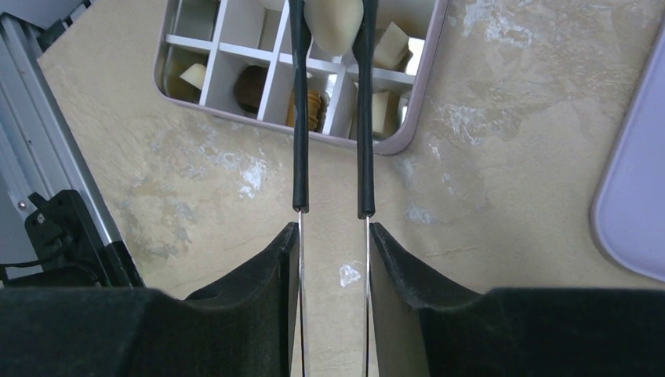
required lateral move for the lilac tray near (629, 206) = right
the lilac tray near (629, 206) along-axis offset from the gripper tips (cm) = 4
